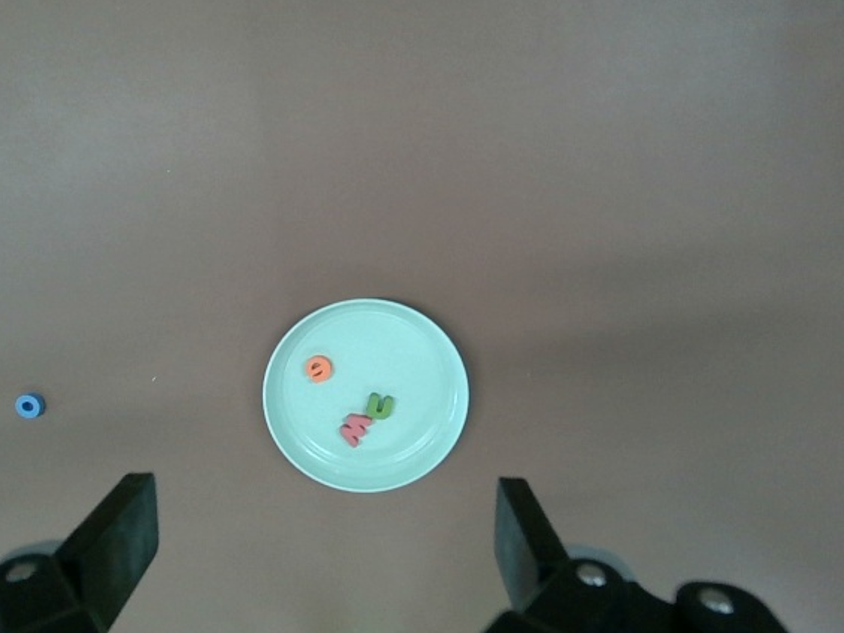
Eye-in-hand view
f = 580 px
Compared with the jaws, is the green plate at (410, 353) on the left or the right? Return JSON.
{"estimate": "right"}
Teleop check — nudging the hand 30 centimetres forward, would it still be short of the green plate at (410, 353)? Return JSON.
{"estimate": true}
